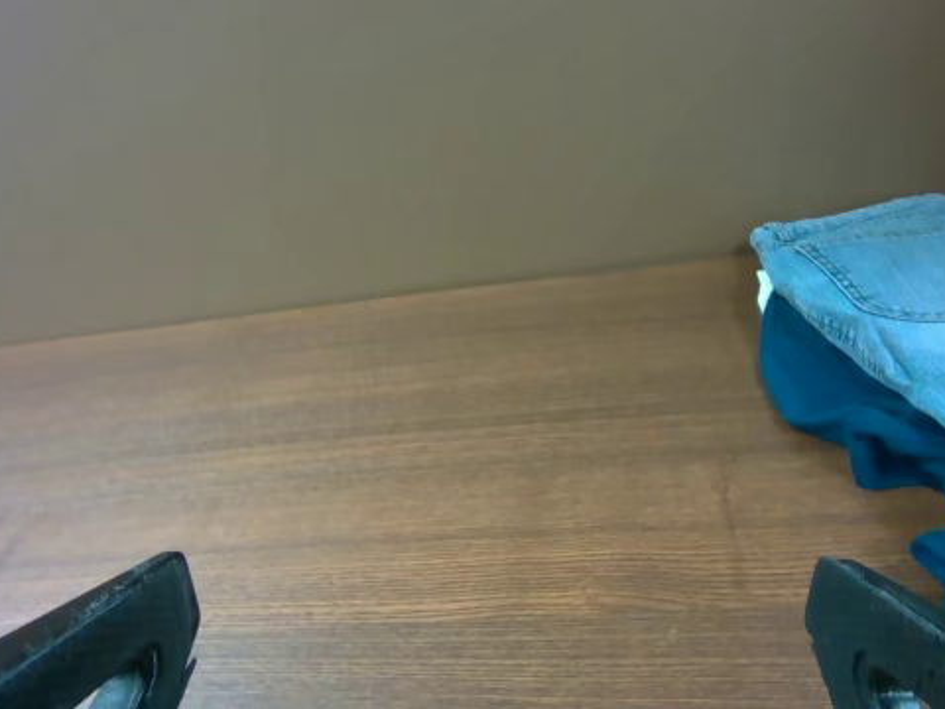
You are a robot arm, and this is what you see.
Compared with the jaws, the fabric seen at (833,402) is off to the right.
